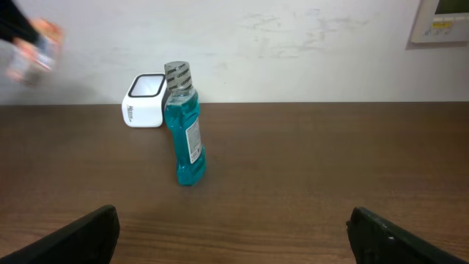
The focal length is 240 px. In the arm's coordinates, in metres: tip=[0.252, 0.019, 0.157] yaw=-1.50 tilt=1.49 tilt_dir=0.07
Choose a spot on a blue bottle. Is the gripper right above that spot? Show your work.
Blue bottle: pixel (181, 108)
Where the gripper would land: below the picture
Error right in the picture ~ -0.067 m
Error up in the picture ~ 0.206 m
Picture right, in the arm's axes = (cos(yaw), sin(yaw)) = (cos(-1.50), sin(-1.50)) = (0.071, -0.997)
Picture up, in the arm's axes = (-sin(yaw), cos(yaw)) = (0.997, 0.071)
Move = error right * picture right + error up * picture up = -0.067 * (0.071, -0.997) + 0.206 * (0.997, 0.071) = (0.201, 0.081) m
Goal = tip + move = (0.252, 0.019) + (0.201, 0.081) = (0.453, 0.100) m
Length of the move = sqrt(0.201**2 + 0.081**2) = 0.217 m
Lined up (within 0.02 m)? 0.217 >= 0.02, so no
